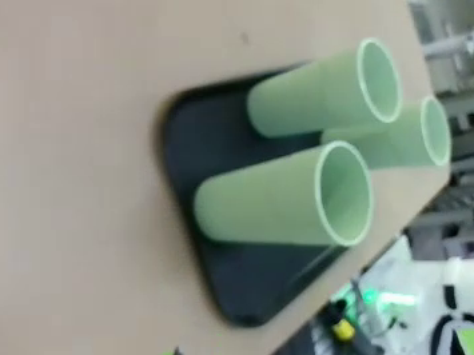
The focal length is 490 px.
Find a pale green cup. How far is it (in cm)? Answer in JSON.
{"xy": [349, 88], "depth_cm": 46.4}
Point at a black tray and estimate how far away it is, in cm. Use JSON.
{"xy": [210, 139], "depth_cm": 50.7}
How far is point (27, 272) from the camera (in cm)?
33.9
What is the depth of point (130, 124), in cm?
43.4
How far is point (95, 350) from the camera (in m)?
0.374
